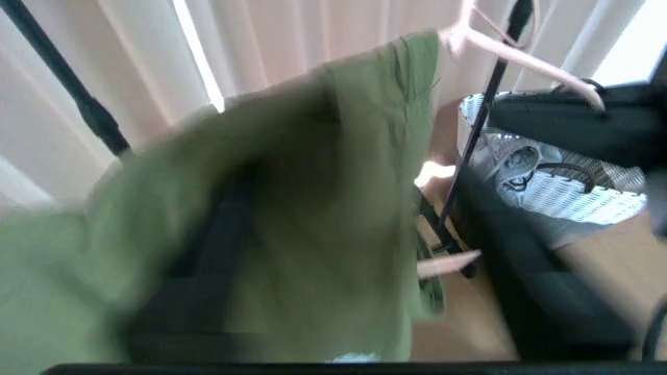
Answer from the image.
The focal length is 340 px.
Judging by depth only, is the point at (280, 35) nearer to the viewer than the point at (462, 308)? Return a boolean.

True

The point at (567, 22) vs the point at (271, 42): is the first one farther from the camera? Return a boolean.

True

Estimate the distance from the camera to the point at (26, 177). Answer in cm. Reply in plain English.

Looking through the camera, the point at (26, 177) is about 66.9 centimetres away.

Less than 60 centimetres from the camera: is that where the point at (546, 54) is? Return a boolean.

False

